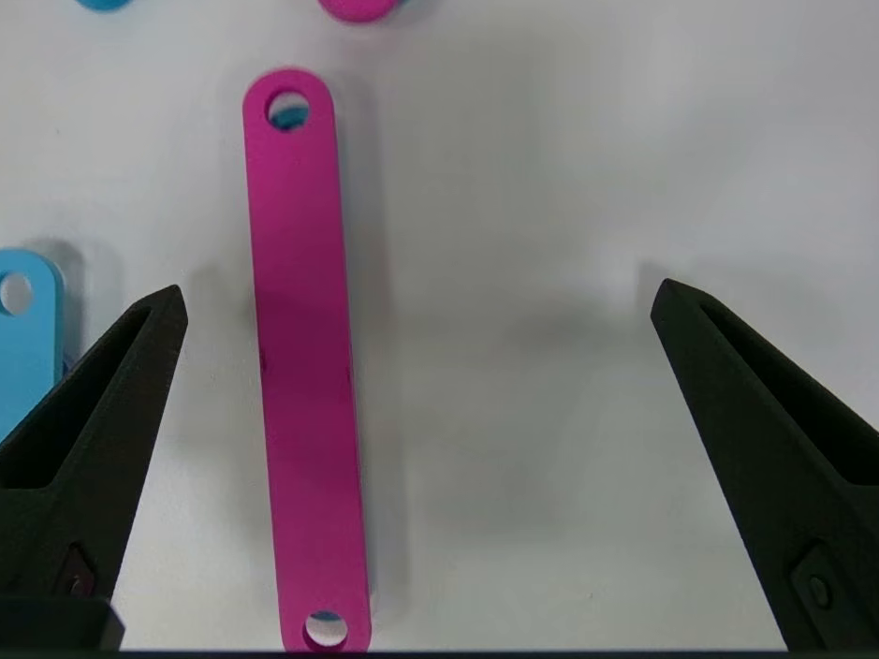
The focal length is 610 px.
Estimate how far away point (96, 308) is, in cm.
14.2
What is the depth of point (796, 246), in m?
0.13
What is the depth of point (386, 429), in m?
0.14
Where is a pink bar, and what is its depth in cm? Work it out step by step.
Pixel: (305, 359)
Edge pixels: (260, 363), (352, 356)
Size in the image = √((352 - 260)² + (363 - 356)²) = 92 px
Physical size ≈ 1.9 cm
Depth = focal length × physical size / size in the image = 610 × 1.9 / 92 = 12.6 cm
